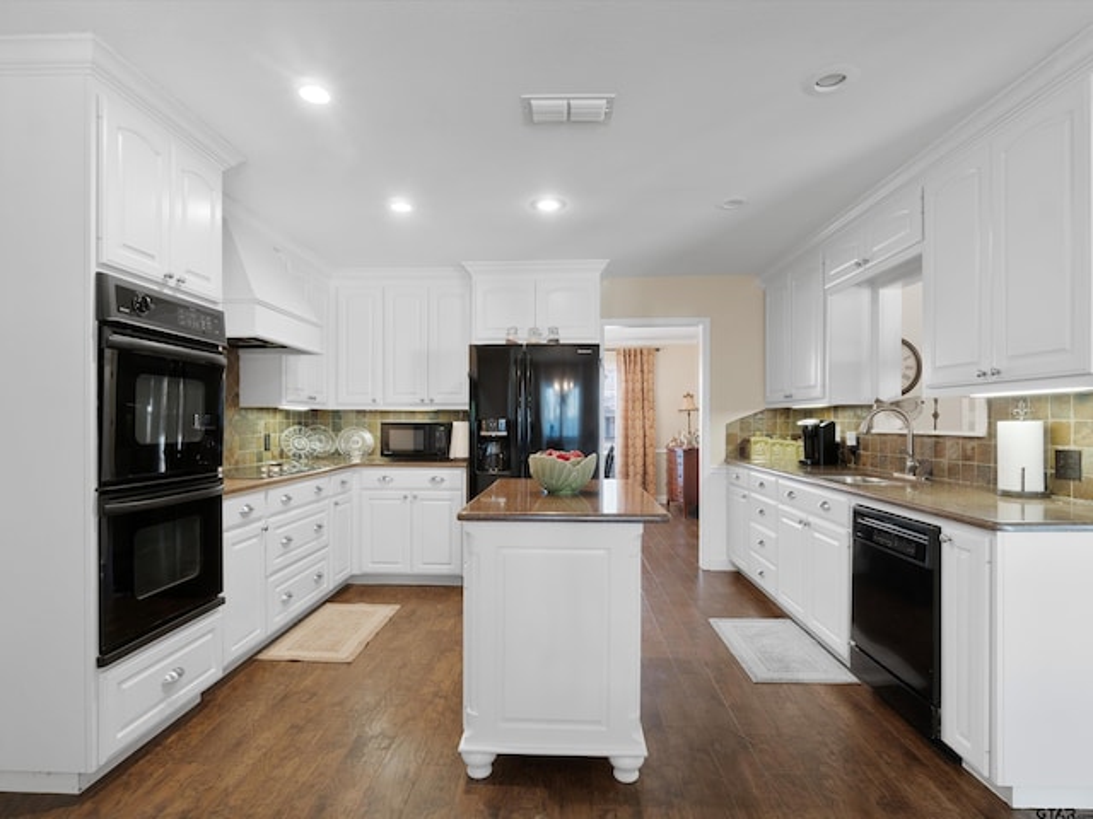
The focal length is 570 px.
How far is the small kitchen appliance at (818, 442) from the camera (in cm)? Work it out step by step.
Endpoints: (819, 419), (819, 467)
Real size ≈ 32.5 cm
Apparent size = 467 - 419 = 48 px
Distance = focal length × real size / apparent size = 570 × 32.5 / 48 = 385.9 cm
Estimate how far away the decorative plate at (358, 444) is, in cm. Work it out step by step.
Endpoints: (336, 443), (375, 443)
Real size ≈ 32.2 cm
Apparent size = 375 - 336 = 39 px
Distance = focal length × real size / apparent size = 570 × 32.2 / 39 = 470.6 cm
